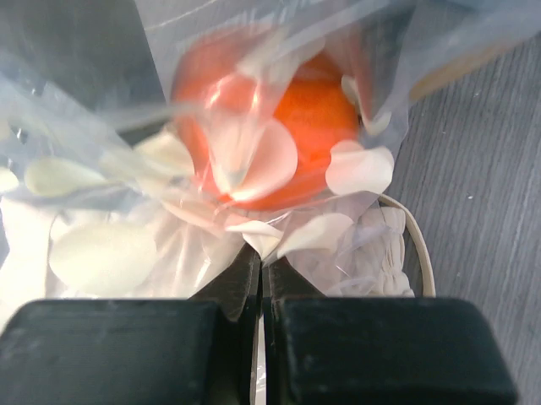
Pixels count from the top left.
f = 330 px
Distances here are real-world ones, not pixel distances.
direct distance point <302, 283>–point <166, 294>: 0.103 meters
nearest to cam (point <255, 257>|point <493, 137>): point <255, 257>
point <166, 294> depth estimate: 0.172 meters
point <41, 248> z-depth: 0.198 meters
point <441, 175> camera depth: 0.191 meters
